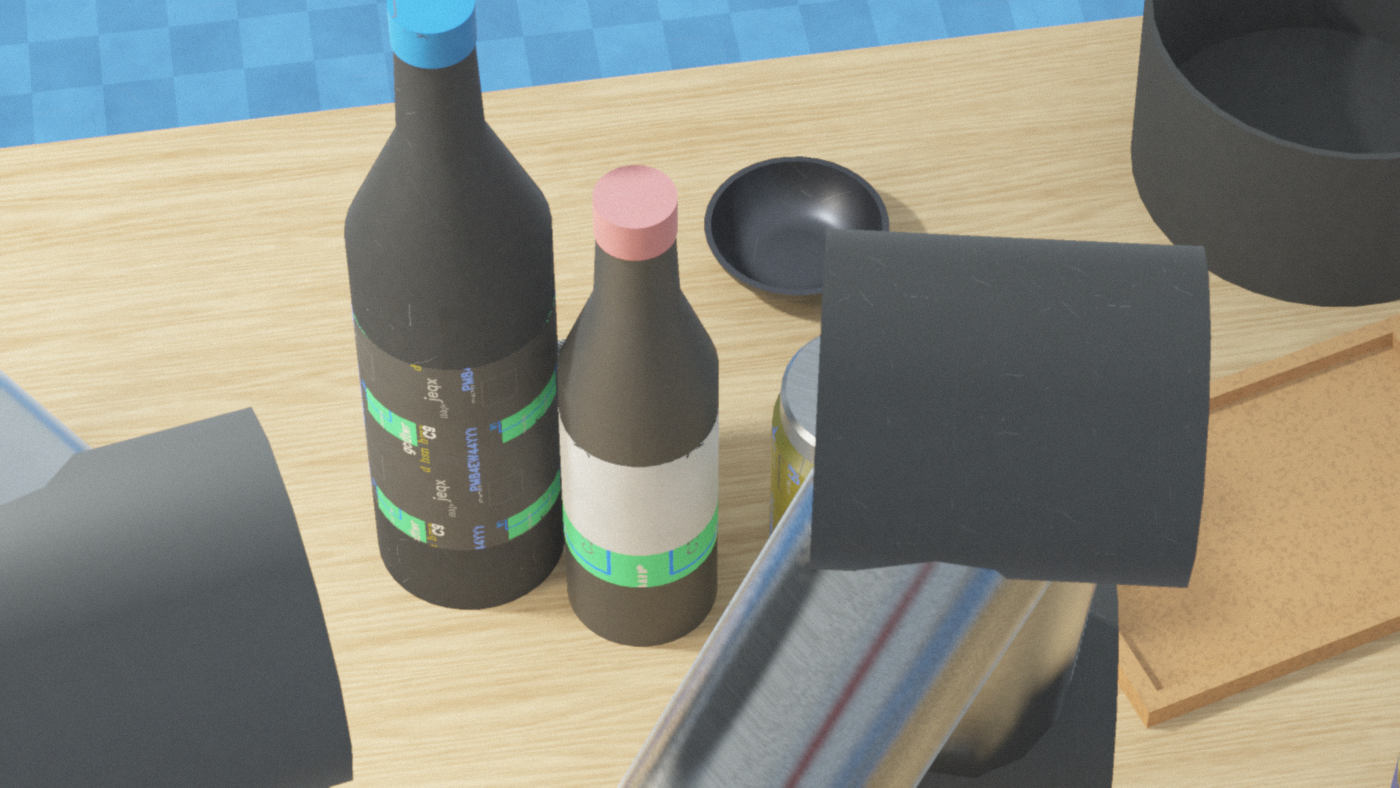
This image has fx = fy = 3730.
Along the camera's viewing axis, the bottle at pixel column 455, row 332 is 1.3 meters out.
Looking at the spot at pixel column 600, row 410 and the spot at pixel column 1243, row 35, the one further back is the spot at pixel column 1243, row 35.
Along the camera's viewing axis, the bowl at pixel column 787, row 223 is 1.6 meters out.
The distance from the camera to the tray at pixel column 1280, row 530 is 1.5 meters.
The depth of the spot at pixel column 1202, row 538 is 1.5 meters.
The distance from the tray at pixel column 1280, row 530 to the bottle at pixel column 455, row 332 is 0.4 meters.
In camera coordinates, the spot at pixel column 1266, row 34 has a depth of 1.7 meters.
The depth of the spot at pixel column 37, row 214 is 1.6 meters.
